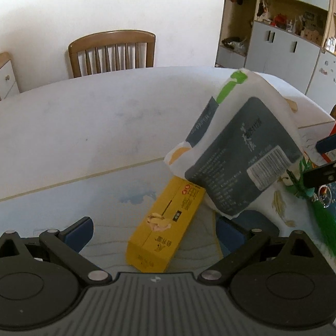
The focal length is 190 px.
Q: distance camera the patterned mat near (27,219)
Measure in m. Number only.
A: 0.153
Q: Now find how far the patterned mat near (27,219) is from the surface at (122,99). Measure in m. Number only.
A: 0.248
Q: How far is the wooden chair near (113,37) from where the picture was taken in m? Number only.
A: 0.812
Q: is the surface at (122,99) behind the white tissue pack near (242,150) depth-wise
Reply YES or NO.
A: YES
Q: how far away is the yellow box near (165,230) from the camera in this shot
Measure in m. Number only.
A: 0.132
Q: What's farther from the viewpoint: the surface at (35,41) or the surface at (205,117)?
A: surface at (35,41)
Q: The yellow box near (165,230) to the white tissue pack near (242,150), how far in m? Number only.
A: 0.079
